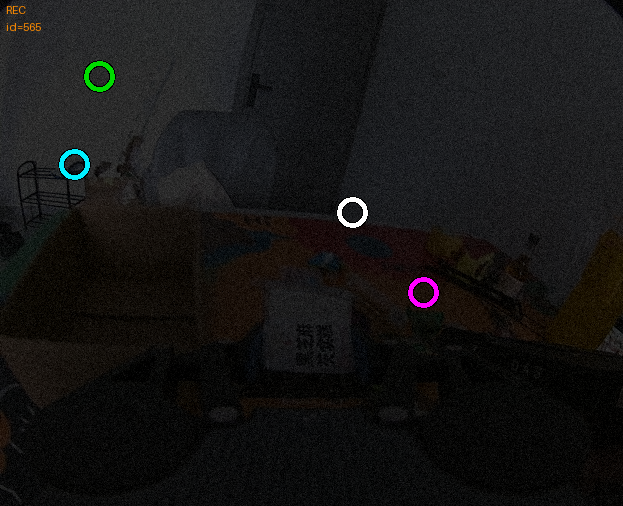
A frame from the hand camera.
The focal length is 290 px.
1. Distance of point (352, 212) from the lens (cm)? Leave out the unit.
194.9
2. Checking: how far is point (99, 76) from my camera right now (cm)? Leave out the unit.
124.3
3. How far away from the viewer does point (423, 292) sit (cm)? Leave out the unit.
44.5
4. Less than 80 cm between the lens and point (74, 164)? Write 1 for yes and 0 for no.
0
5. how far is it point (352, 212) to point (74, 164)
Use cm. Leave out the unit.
190.6
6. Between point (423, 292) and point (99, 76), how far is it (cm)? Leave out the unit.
216.9
